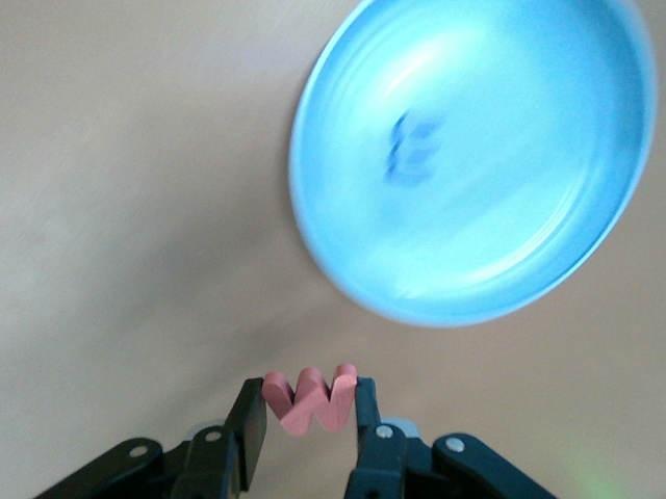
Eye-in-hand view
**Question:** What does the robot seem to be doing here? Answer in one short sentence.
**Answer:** It seems to be moving a pink letter-shaped piece held in its gripper, perhaps to put it on the blue plate.

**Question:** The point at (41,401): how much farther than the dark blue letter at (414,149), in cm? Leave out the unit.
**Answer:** 4.4

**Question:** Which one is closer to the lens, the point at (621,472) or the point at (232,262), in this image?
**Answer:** point at (232,262)

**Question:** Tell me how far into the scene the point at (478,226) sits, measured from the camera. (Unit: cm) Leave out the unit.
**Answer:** 25.0

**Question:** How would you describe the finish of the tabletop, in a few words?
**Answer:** Smooth and plain, with soft shadows

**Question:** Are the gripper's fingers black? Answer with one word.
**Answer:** Yes

